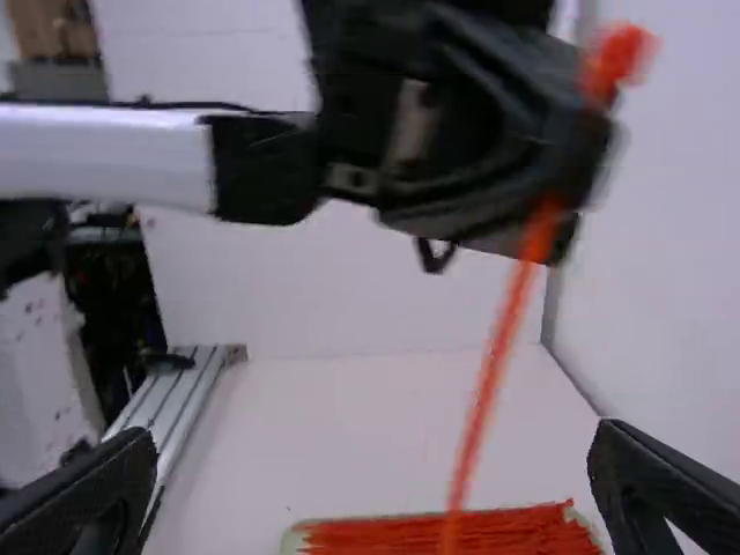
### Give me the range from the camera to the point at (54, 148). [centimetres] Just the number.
26

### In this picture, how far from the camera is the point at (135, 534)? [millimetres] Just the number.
88

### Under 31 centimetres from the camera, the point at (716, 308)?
no

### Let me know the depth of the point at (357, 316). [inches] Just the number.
36

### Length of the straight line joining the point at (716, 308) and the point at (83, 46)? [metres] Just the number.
2.35

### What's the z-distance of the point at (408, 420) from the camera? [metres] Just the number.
0.75

